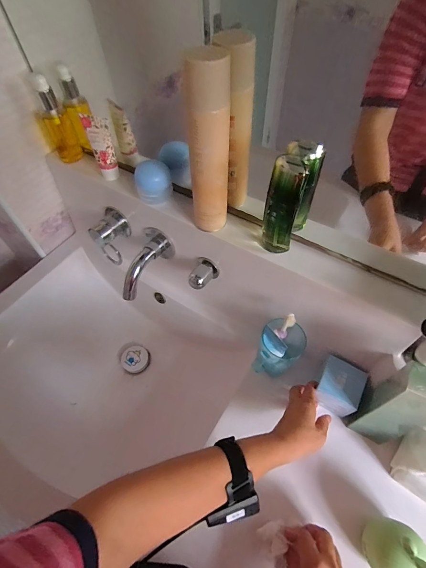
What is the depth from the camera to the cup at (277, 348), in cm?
50.5
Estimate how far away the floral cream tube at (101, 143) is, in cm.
51.4
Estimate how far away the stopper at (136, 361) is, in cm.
70.0
